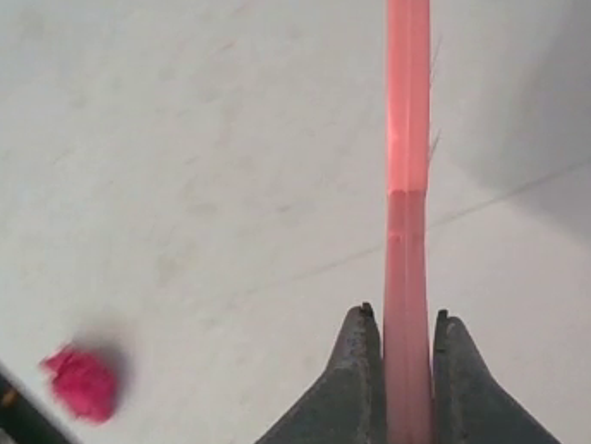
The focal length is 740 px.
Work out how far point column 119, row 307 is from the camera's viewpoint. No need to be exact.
0.41 meters
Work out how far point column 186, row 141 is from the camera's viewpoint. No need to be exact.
0.40 meters
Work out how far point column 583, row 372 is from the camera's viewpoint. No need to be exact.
0.30 meters
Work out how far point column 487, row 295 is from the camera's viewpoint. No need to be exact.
0.32 meters
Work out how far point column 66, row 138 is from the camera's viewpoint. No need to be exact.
0.44 meters
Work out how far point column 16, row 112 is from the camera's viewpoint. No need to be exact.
0.46 meters
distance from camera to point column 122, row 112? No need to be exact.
0.43 meters
